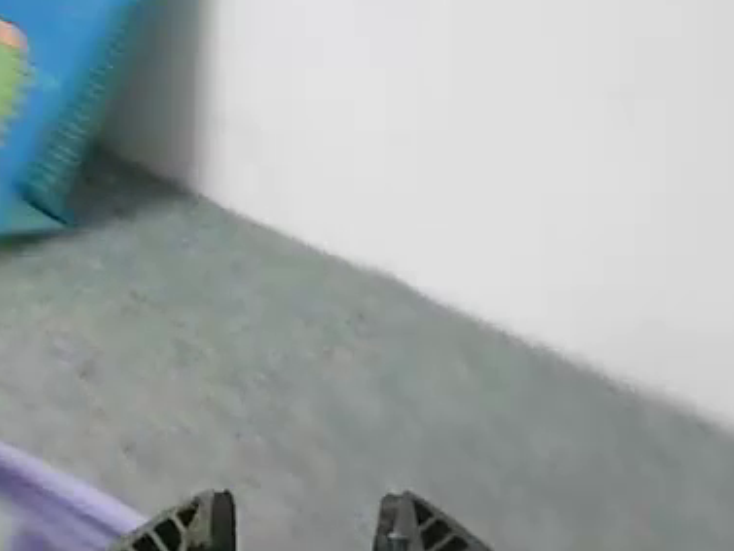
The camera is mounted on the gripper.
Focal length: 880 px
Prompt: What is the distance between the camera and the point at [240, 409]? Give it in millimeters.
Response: Roughly 432 mm from the viewpoint.

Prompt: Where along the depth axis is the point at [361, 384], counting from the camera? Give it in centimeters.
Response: The camera is 46.0 cm from the point at [361, 384].

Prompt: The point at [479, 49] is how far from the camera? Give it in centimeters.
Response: Maybe 47.8 cm.

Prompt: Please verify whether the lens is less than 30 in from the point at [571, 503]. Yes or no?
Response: yes

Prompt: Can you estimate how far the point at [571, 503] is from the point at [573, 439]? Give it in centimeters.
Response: Estimated: 4.6 cm.

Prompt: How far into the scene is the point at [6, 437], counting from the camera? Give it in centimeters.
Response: I'd say 39.9 cm.

